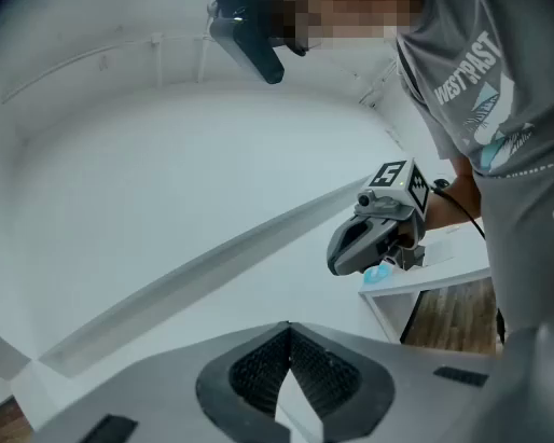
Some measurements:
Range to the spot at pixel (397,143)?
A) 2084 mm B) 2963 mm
A) 2084 mm
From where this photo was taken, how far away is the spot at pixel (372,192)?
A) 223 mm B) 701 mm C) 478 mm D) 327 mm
A) 223 mm
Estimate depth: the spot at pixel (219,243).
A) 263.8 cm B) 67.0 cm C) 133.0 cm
B) 67.0 cm
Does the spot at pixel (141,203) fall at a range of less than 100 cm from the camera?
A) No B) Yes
B) Yes
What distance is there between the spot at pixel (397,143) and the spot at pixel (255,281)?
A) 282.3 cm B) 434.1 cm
A) 282.3 cm
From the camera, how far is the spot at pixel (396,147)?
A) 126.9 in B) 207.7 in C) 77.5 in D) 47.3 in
C) 77.5 in
